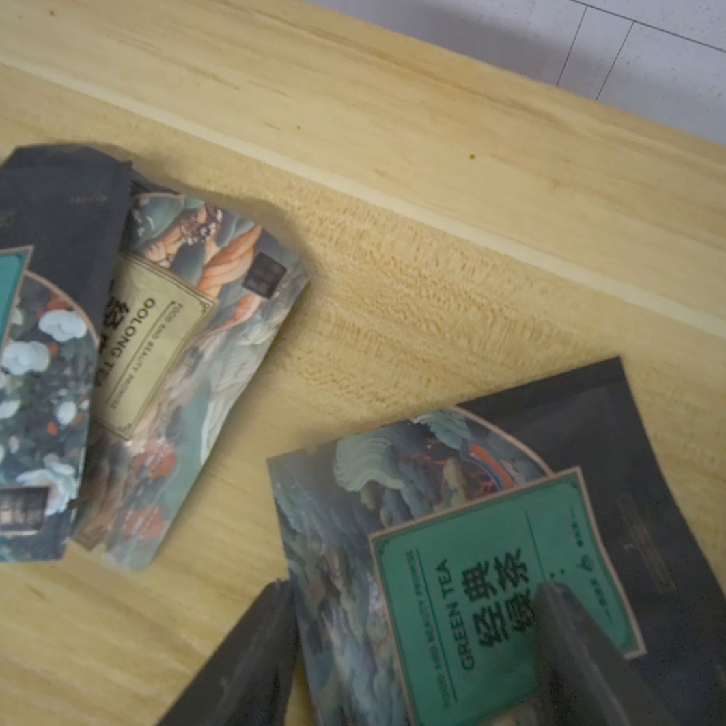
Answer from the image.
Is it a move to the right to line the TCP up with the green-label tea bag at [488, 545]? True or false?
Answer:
True
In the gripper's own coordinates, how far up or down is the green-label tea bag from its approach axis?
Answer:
Up: 0.4 inches
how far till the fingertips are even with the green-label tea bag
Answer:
Roughly 0.2 inches
